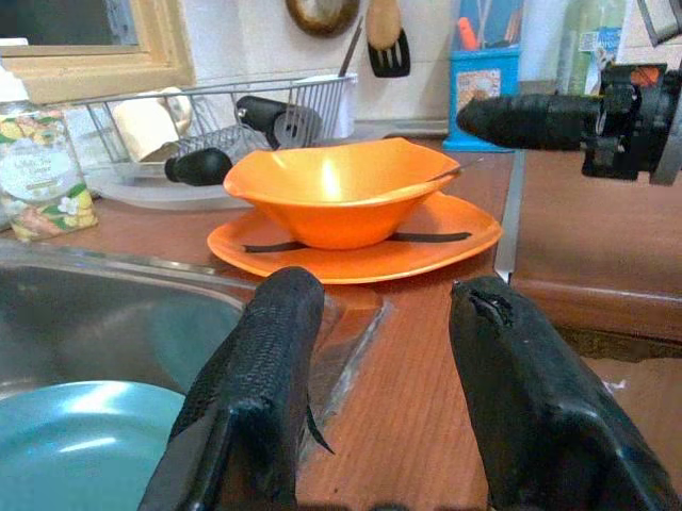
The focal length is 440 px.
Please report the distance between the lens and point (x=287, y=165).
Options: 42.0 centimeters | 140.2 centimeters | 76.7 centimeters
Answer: 42.0 centimeters
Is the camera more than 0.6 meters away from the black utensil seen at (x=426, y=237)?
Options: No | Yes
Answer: No
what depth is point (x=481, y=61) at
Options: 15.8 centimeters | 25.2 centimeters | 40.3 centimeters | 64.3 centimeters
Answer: 64.3 centimeters
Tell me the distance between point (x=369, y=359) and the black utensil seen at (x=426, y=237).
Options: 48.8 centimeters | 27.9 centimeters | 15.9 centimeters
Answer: 15.9 centimeters
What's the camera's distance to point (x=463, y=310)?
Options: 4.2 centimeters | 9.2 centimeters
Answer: 9.2 centimeters
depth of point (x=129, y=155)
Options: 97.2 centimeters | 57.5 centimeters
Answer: 57.5 centimeters
